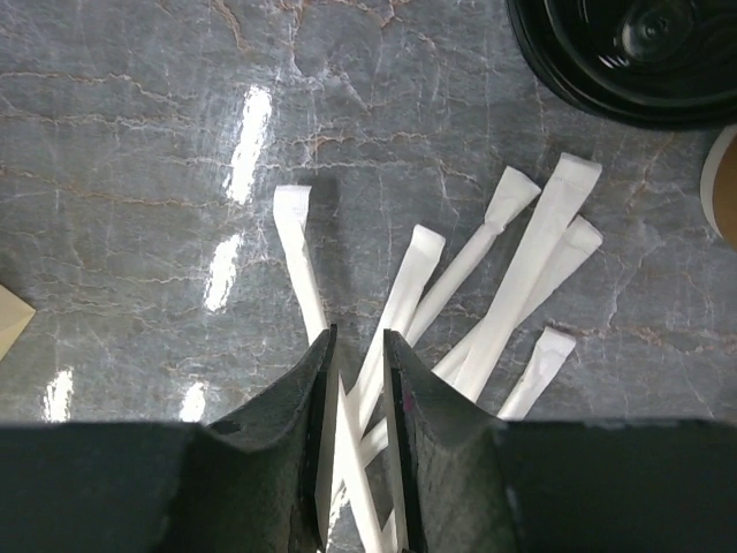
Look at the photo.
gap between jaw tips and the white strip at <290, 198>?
2.6 inches
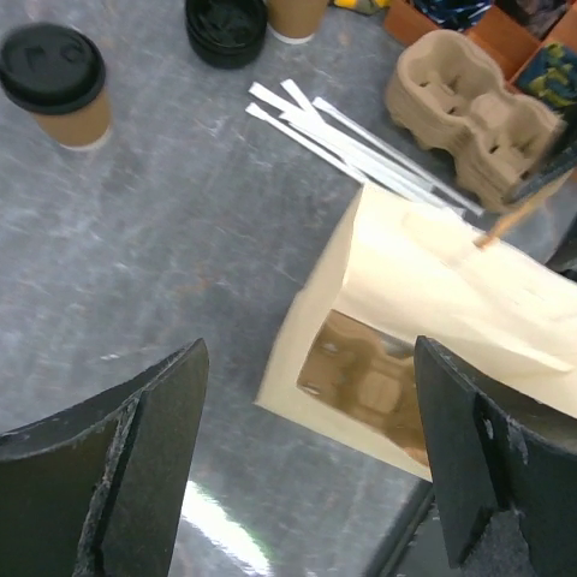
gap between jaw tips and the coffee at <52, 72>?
15.5 inches
